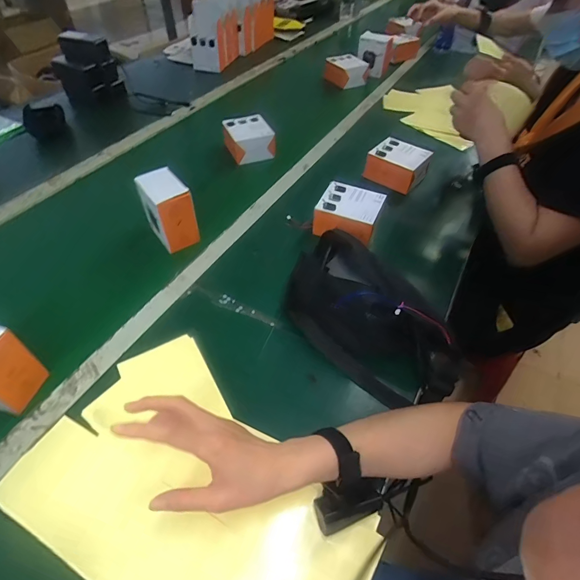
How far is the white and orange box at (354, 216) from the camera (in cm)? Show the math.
Edge pixels: (315, 205), (376, 221)
Real span ≈ 12.2 cm
Apparent span = sqrt((376 - 315)^2 + (221 - 205)^2) = 63 px
Focal length ≈ 370 px
Distance = focal length * real span / apparent span = 370 * 12.2 / 63 = 71.7 cm
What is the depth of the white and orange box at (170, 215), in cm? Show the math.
Edge pixels: (155, 169), (183, 249)
Real span ≈ 15.8 cm
Apparent span = sqrt((183 - 155)^2 + (249 - 169)^2) = 85 px
Distance = focal length * real span / apparent span = 370 * 15.8 / 85 = 68.8 cm
